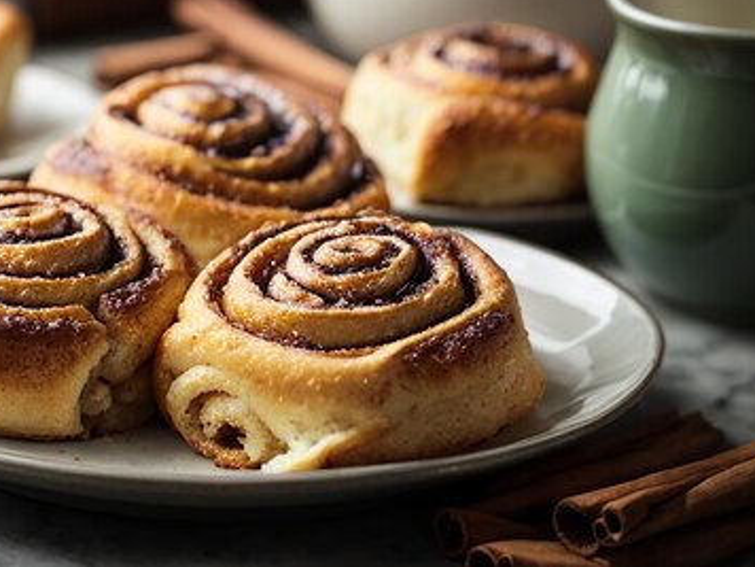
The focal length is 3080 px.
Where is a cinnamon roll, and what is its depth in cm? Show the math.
Location: (346, 349)
Edge pixels: (160, 362), (524, 332)
Apparent size = √((524 − 160)² + (362 − 332)²) = 365 px
Real size ≈ 9.2 cm
Distance = focal length × real size / apparent size = 3080 × 9.2 / 365 = 77.6 cm
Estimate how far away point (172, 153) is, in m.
0.884
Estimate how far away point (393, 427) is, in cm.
75.6
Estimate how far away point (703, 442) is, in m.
0.813
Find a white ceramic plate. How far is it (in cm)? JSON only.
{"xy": [174, 480], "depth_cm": 74.1}
